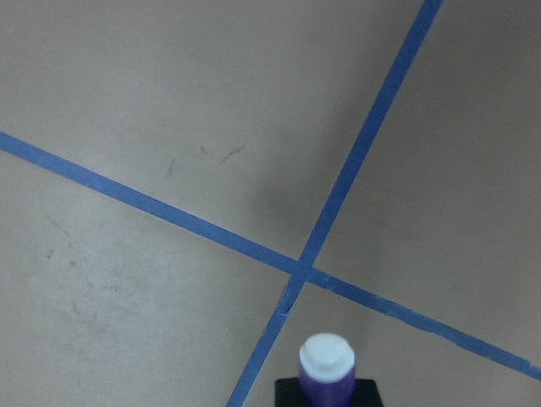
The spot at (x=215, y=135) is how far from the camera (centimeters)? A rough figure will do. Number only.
30
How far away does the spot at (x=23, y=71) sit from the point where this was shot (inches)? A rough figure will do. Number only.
12
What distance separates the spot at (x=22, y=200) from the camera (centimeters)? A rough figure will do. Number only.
31
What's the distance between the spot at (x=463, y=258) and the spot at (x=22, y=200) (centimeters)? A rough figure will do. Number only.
28
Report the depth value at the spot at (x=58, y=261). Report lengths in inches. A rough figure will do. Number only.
13
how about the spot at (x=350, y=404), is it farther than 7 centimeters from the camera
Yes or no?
Yes.
